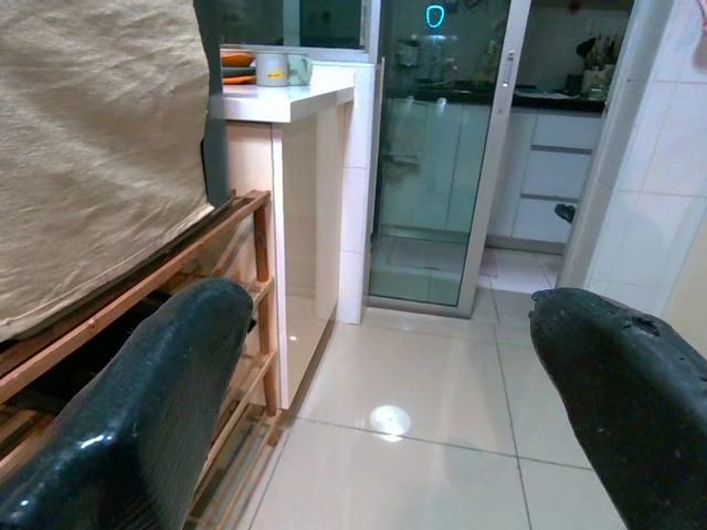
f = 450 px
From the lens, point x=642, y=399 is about 6.8 cm away.
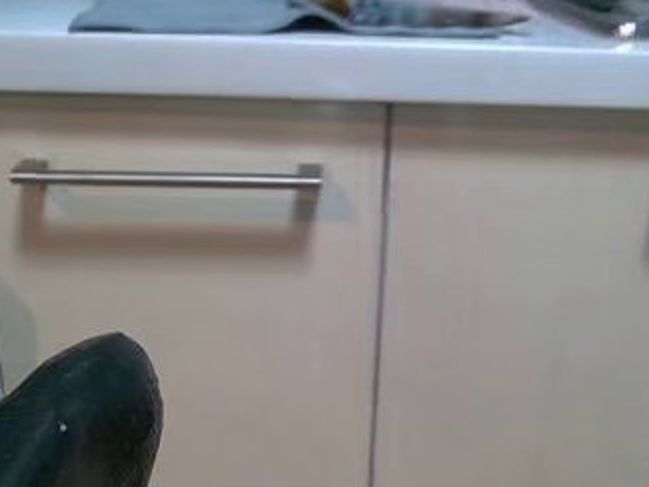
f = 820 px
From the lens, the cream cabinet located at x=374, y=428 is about 62.5 cm away.
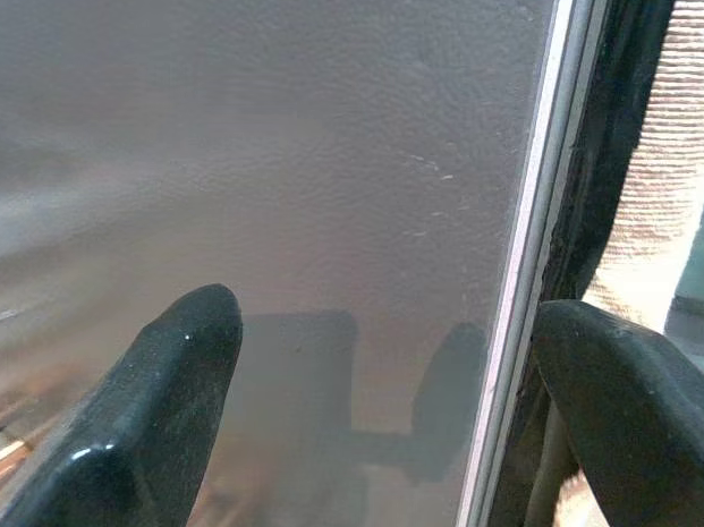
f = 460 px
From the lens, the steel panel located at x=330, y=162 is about 15.4 cm away.
